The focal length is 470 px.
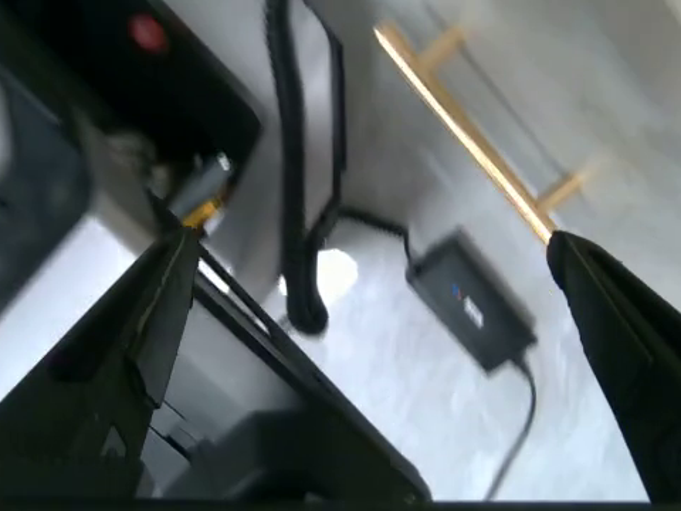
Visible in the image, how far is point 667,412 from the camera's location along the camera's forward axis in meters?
0.075

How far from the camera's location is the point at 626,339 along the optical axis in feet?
0.278

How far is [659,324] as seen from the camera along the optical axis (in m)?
0.084

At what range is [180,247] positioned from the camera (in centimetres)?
11.0

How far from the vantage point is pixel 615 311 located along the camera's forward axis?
88 millimetres

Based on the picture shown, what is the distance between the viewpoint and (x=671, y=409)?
7.4 centimetres
